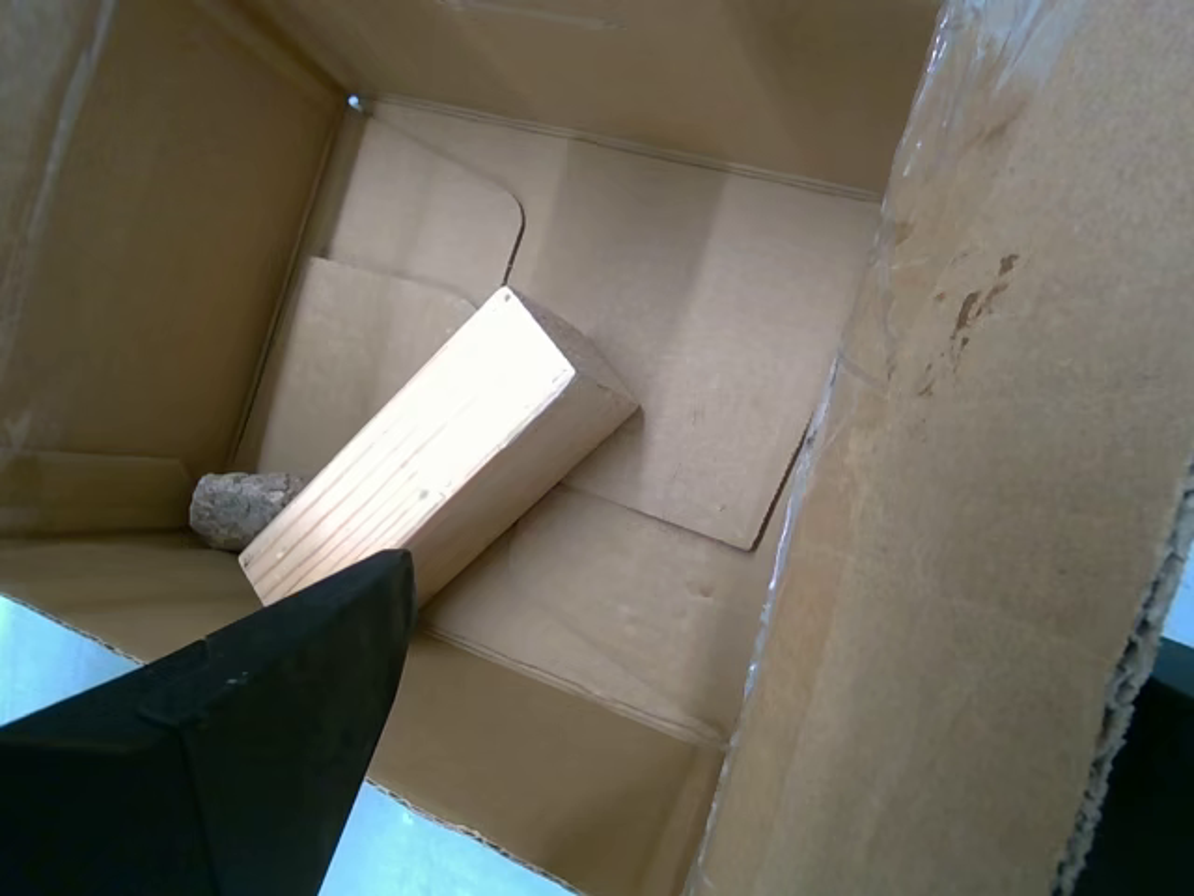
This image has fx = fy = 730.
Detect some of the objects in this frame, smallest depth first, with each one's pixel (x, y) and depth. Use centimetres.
1. wooden block: [517, 396], 19.9 cm
2. wooden block: [41, 493], 22.7 cm

